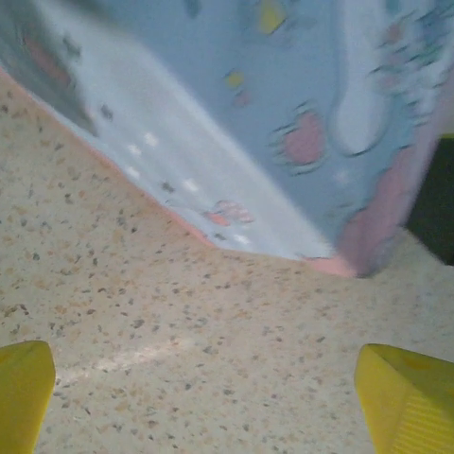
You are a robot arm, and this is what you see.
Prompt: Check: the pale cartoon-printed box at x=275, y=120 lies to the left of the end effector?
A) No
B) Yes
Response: A) No

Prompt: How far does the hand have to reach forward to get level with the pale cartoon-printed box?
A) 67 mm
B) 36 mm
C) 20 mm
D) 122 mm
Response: C) 20 mm

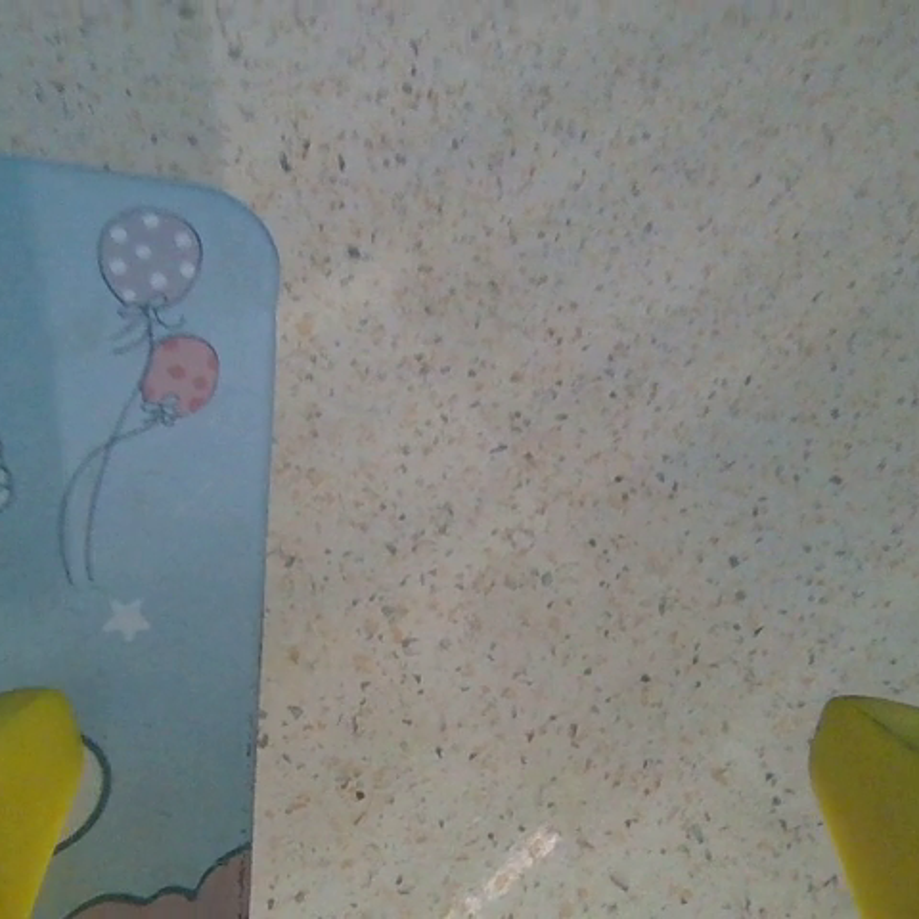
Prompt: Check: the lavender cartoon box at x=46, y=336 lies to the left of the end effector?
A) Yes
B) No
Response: A) Yes

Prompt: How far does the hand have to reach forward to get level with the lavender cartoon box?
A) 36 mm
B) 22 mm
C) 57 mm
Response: A) 36 mm

